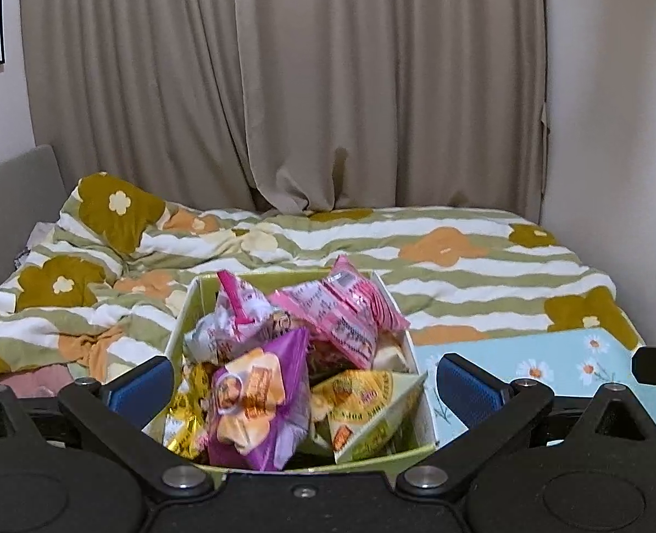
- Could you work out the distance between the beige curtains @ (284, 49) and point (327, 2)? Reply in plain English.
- Approximately 0.24 meters.
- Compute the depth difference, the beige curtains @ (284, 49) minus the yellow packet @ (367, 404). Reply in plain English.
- by 0.98 meters
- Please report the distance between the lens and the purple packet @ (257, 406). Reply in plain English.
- Approximately 0.29 meters.
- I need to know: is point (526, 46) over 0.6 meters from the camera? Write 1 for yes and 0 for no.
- 1
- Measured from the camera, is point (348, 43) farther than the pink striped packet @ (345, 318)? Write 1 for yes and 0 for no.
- 1
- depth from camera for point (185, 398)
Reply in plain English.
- Roughly 0.35 meters.
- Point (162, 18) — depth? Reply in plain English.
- About 1.21 meters from the camera.
